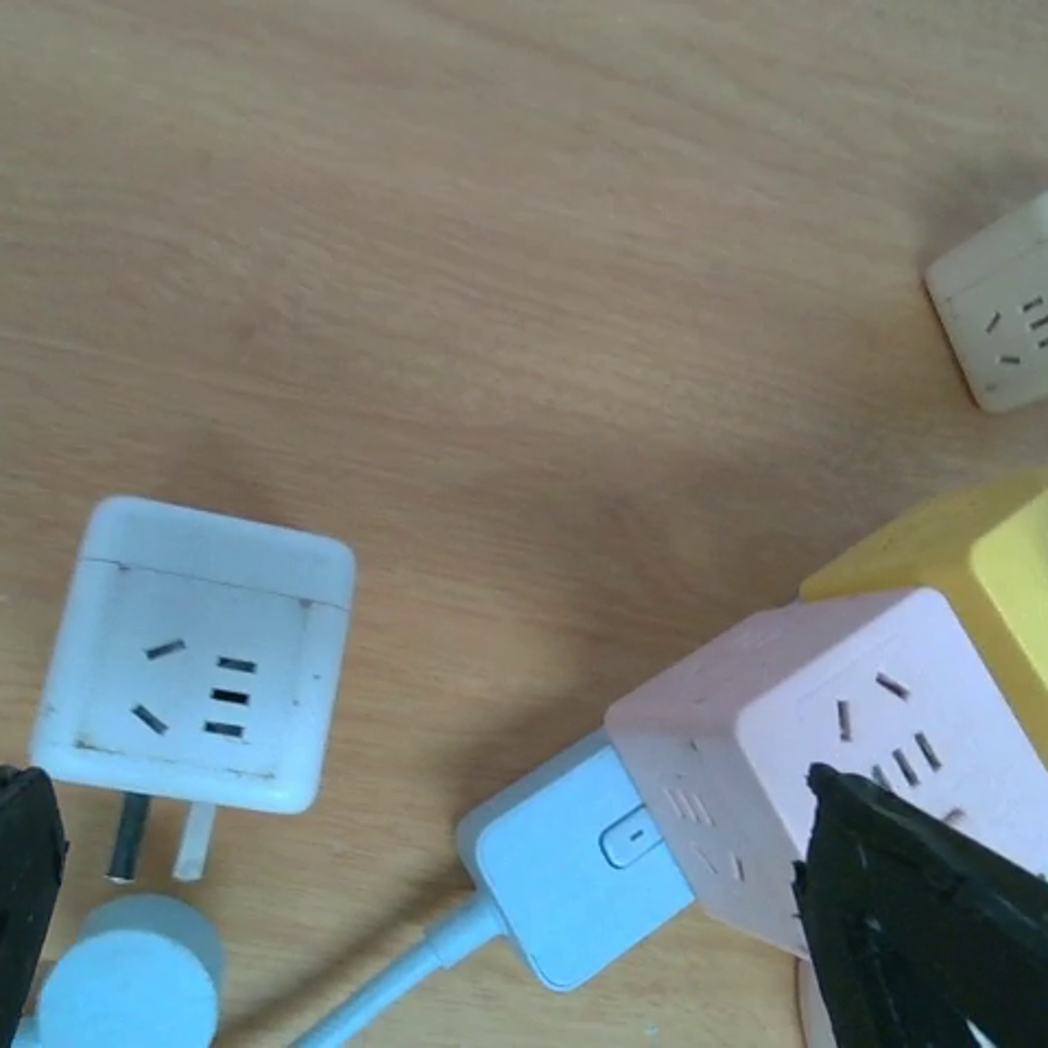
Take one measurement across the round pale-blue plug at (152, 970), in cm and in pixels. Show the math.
Actual size ~ 3.4 cm
Edge pixels: (51, 970), (221, 970)
Size in the image = 221 - 51 = 170 px
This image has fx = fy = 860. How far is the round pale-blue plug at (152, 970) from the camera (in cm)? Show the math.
Depth = focal length * actual size / size in the image = 860 * 3.4 / 170 = 17.2 cm
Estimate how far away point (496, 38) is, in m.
0.292
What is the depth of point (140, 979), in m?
0.174
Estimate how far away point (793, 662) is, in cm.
17.2
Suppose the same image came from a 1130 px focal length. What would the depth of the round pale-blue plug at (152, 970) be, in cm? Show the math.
Depth = focal length * actual size / size in the image = 1130 * 3.4 / 170 = 22.6 cm
